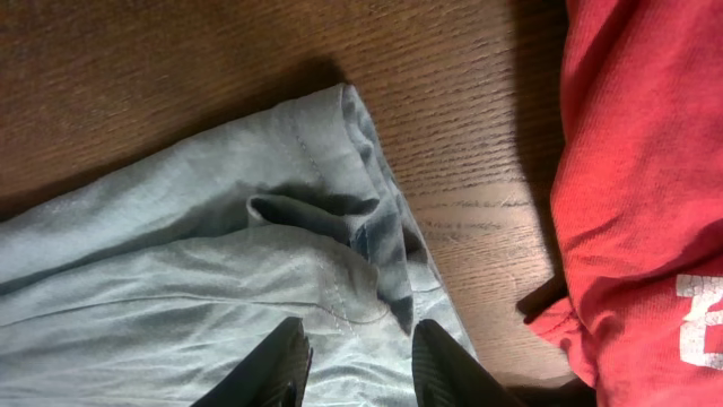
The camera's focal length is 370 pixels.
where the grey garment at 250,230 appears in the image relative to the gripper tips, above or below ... above
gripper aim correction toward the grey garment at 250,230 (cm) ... left 4 and up 1
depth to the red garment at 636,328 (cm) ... 13
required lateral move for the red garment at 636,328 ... right
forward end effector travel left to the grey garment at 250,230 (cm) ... 4
